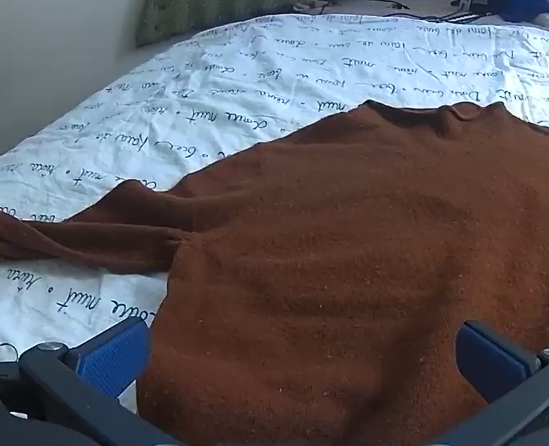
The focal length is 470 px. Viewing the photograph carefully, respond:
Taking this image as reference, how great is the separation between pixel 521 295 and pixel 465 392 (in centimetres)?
8.7

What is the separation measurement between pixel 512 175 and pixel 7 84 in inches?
42.89

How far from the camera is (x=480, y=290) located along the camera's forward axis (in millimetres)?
260

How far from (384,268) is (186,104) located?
12.91 inches

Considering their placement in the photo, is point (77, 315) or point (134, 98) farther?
point (134, 98)

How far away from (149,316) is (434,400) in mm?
180

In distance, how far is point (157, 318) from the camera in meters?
0.27

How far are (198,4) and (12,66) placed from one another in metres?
0.48

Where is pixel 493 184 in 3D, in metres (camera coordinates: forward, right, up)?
(0.357, 0.183, 0.032)

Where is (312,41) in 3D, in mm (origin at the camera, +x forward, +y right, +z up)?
(674, 56, 278)

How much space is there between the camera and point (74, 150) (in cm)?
46.2

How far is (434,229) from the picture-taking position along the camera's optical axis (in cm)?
32.3

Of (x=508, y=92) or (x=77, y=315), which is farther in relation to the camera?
(x=508, y=92)

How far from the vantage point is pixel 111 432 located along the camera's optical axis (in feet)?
0.22

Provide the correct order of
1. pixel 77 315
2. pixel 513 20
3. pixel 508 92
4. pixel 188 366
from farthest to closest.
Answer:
1. pixel 513 20
2. pixel 508 92
3. pixel 77 315
4. pixel 188 366

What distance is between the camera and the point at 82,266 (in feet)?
1.09

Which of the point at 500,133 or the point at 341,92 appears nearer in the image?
the point at 500,133

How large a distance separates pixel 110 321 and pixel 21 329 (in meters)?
0.07

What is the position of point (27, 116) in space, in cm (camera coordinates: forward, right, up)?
(102.6, -62.5, 26.2)

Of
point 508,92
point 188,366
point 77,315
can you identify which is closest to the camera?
point 188,366

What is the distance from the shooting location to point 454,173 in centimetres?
37.6

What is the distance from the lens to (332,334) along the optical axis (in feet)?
0.85

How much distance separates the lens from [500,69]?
559 millimetres
